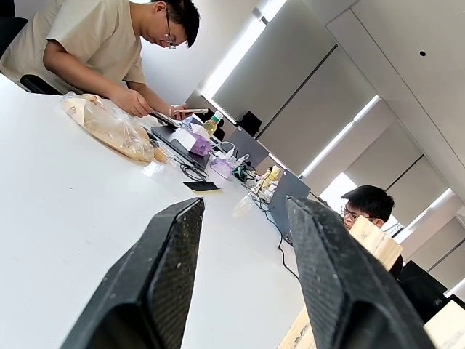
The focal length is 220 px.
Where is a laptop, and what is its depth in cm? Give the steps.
Location: (163, 132)
Edges: (156, 126), (206, 164)
Size in pixels = sqrt((206 - 156)^2 + (164 - 126)^2) = 63 px
Actual size: about 23.9 cm
Depth = focal length * actual size / size in pixels = 220 * 23.9 / 63 = 83.5 cm
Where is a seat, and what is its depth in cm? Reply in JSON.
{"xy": [27, 81], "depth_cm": 72.1}
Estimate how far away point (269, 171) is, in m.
1.18
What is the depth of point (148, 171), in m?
0.52
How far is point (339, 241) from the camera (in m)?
0.06
